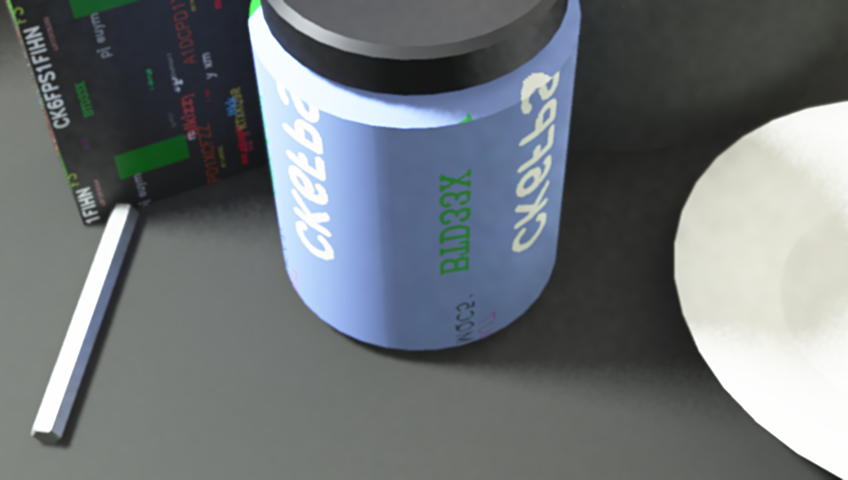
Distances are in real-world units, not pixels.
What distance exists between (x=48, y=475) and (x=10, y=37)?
18.1 centimetres

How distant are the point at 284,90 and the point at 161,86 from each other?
82 millimetres

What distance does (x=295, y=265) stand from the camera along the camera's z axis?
0.368m

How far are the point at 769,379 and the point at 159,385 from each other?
168 mm

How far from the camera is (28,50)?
1.143 feet

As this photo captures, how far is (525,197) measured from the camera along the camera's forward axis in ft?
1.091

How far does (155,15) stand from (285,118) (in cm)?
6.6

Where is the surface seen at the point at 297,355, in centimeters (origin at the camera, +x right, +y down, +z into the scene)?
(-3.6, 3.3, 37.3)

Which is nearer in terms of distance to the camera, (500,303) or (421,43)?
(421,43)

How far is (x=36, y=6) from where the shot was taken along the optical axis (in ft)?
1.114

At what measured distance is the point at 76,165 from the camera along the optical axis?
38.5 centimetres

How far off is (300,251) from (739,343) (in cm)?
12.3

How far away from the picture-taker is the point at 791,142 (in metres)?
0.404

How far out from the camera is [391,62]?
0.287 meters

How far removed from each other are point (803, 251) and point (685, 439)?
0.247 feet

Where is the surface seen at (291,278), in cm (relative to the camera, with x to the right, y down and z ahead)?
(-3.9, 1.1, 38.1)

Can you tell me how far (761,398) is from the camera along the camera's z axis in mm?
344

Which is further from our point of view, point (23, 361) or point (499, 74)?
point (23, 361)

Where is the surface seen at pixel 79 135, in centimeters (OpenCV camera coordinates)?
(-9.9, -3.0, 37.7)

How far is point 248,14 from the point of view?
0.371m
